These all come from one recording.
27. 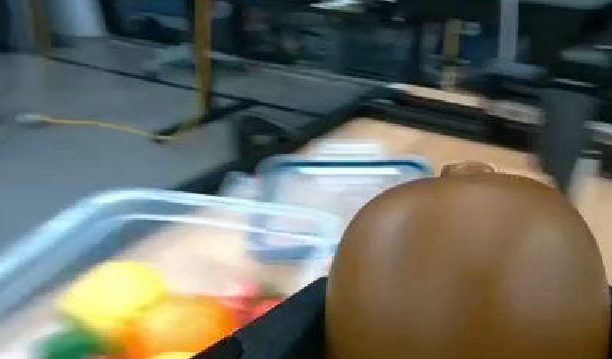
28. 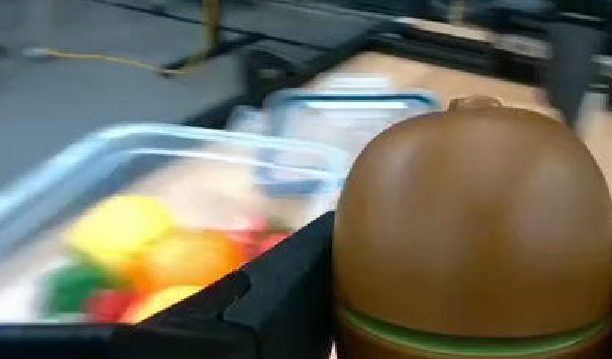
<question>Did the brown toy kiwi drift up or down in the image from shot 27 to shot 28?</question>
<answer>up</answer>
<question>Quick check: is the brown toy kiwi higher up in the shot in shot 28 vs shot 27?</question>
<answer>yes</answer>
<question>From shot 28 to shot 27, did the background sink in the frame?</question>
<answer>yes</answer>
